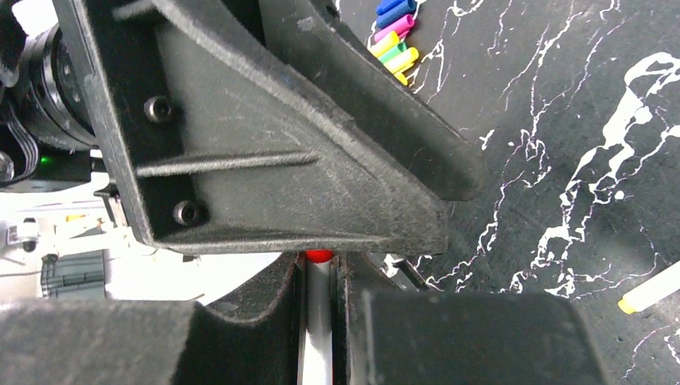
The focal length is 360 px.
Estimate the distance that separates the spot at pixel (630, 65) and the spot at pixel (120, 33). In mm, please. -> 236 mm
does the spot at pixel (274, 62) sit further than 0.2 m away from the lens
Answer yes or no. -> no
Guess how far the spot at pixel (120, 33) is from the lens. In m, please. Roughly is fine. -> 0.09 m
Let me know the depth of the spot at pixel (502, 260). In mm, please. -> 255 mm
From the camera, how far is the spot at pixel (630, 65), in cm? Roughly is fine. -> 19 cm
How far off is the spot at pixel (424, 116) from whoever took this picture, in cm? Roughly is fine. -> 11 cm
